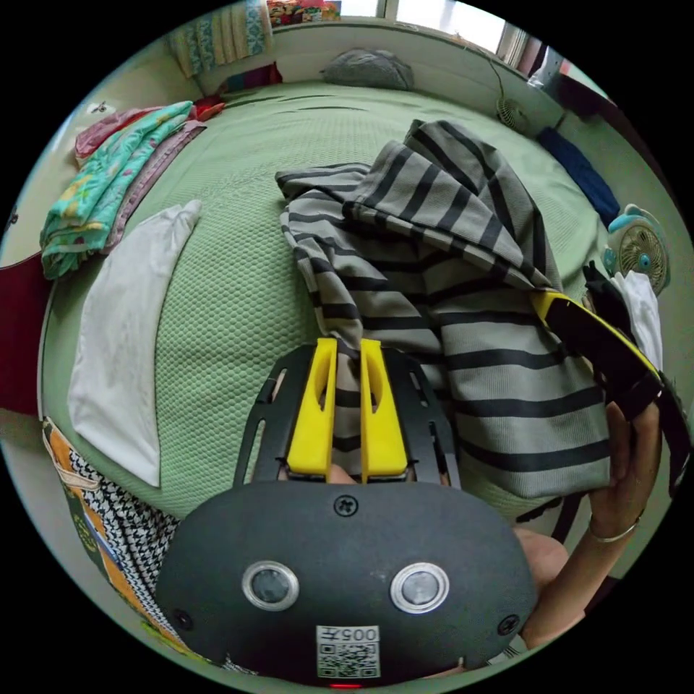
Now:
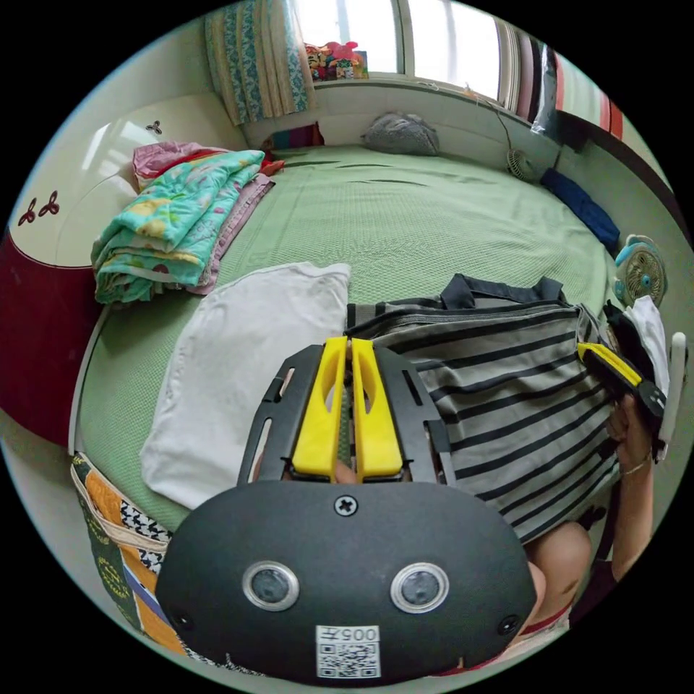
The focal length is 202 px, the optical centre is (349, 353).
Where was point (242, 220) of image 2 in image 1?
[157, 172]
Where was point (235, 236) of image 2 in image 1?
[148, 190]
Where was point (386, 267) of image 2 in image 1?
[243, 195]
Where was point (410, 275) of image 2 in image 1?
[264, 198]
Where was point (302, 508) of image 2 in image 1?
on the gripper
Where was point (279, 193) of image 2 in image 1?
[203, 136]
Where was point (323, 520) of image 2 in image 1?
on the gripper
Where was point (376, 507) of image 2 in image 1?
on the gripper
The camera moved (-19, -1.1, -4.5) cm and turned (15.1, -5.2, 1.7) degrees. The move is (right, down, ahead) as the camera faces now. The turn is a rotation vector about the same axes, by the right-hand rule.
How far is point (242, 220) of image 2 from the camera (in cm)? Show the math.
In image 1: (157, 172)
Lens distortion: too large to triangulate
Estimated depth: about 42.9 cm
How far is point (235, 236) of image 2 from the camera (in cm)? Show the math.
In image 1: (148, 190)
Lens distortion: too large to triangulate
Estimated depth: about 42.4 cm
